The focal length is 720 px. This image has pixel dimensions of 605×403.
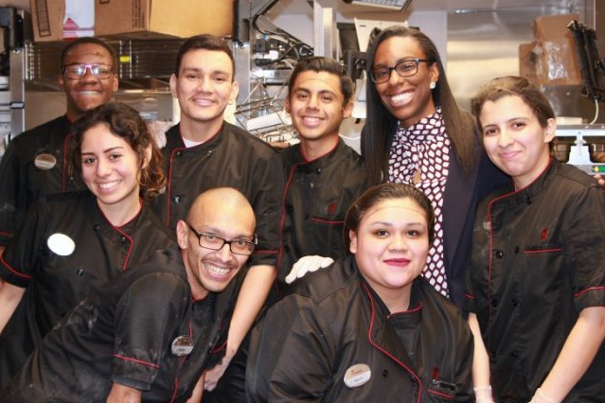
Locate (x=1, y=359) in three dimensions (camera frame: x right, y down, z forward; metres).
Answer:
(-0.96, 0.50, 2.28)

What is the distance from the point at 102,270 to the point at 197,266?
295 mm

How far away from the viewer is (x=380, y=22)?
3749mm

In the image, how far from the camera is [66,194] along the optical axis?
2179 millimetres

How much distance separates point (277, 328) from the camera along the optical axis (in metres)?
1.89

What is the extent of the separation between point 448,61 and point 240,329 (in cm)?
484

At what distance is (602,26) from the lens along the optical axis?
5.03 m

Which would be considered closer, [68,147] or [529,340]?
[529,340]

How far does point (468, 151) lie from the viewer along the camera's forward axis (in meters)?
2.33

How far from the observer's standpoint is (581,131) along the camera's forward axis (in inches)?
135

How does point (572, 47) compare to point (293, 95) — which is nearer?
point (293, 95)

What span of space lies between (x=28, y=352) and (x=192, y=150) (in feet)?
2.69

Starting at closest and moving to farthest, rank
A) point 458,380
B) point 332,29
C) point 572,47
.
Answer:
point 458,380, point 332,29, point 572,47

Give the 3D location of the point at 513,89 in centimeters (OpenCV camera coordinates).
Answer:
(63, -34, 214)

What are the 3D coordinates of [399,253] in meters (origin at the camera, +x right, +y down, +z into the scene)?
(0.26, 0.14, 1.94)

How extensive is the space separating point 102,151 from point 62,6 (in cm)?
155

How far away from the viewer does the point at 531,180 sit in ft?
6.99

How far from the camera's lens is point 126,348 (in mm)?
1726

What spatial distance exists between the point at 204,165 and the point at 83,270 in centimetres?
55

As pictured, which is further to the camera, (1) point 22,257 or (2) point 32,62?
(2) point 32,62

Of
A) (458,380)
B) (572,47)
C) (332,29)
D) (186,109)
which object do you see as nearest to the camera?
(458,380)

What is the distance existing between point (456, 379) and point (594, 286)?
1.48 feet

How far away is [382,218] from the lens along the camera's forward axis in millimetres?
1969
